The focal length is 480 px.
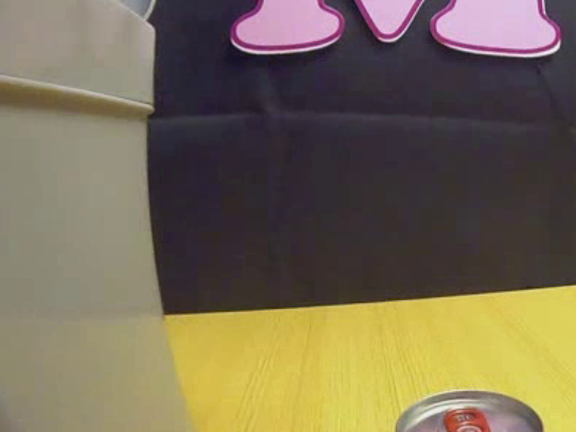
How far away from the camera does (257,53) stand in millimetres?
478

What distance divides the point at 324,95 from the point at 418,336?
305mm

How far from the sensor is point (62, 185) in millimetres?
150

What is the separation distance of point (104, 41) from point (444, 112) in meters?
0.399

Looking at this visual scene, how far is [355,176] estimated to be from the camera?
508mm

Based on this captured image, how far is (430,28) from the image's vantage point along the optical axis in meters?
0.456

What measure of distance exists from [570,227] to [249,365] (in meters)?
0.422

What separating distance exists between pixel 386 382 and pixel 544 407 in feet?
0.461

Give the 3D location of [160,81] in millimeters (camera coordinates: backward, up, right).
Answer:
(-494, 168, -151)

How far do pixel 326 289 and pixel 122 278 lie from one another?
0.382 m

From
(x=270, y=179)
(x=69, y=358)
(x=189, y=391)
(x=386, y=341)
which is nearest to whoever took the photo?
(x=69, y=358)

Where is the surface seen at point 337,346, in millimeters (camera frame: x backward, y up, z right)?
(-464, -151, 47)

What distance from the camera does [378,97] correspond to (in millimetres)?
482

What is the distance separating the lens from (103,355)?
0.552 feet

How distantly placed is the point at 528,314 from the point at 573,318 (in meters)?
0.054

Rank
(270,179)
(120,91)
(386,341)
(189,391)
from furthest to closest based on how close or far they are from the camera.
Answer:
(270,179) > (386,341) > (189,391) > (120,91)

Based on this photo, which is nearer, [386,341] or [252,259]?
[386,341]

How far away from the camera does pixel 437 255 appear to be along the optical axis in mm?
527

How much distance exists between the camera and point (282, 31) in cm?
47.0

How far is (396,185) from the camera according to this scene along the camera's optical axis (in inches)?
19.96

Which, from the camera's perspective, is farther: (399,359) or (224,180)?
(224,180)

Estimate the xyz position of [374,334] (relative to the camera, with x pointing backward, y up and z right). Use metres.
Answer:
(-0.477, -0.143, 0.089)
